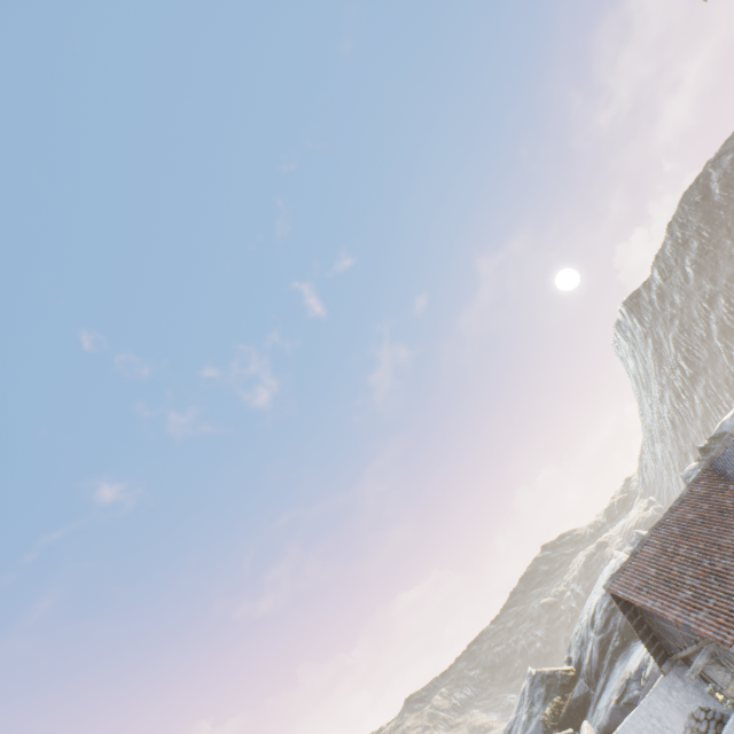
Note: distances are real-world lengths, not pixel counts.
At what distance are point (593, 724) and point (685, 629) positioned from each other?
1652cm

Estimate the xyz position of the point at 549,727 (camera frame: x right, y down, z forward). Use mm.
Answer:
(12554, 24755, 25188)

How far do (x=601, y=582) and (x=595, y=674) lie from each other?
750 cm

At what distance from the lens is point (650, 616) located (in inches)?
569

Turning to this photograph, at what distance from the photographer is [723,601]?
1190cm

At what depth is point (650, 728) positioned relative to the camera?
14.4 metres

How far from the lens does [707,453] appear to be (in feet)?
97.1

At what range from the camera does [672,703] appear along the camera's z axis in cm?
1459

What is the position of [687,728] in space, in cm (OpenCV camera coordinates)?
(1230, 1389, 1409)

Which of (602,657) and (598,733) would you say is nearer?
(598,733)

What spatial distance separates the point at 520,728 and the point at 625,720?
51.6ft

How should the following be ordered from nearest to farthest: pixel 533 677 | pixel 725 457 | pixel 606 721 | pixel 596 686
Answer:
pixel 725 457, pixel 606 721, pixel 596 686, pixel 533 677

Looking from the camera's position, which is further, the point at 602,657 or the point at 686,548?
the point at 602,657

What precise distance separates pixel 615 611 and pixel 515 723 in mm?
11739

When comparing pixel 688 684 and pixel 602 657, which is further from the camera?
pixel 602 657

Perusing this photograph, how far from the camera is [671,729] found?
1421cm

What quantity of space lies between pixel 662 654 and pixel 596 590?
20.3 metres

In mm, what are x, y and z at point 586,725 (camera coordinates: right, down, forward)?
(13390, 21851, 22375)

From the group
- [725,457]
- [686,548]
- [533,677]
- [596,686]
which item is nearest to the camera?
[686,548]

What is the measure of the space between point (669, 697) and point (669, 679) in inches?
24.3

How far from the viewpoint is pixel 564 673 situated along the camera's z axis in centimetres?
2878

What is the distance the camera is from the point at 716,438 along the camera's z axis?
95.7 ft

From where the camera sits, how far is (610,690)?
22.8m
